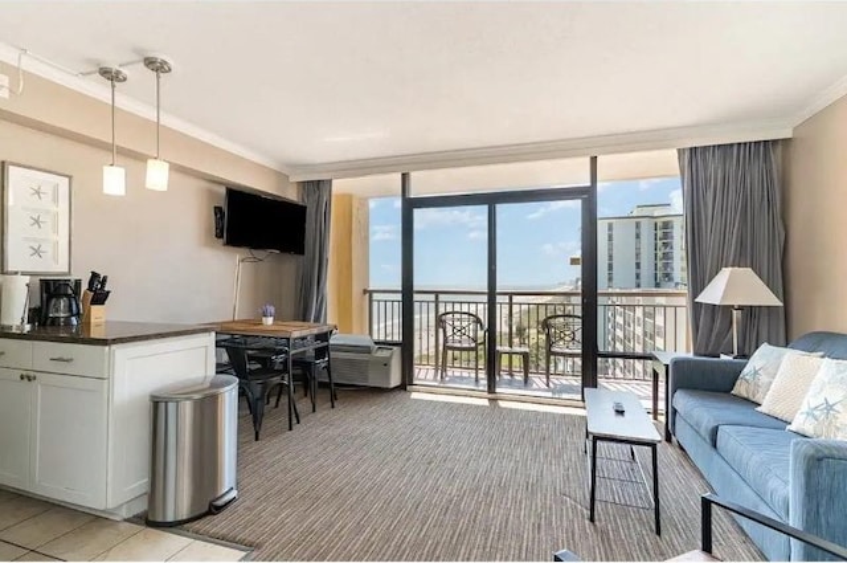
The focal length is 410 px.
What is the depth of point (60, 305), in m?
2.582
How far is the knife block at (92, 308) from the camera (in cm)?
247.5
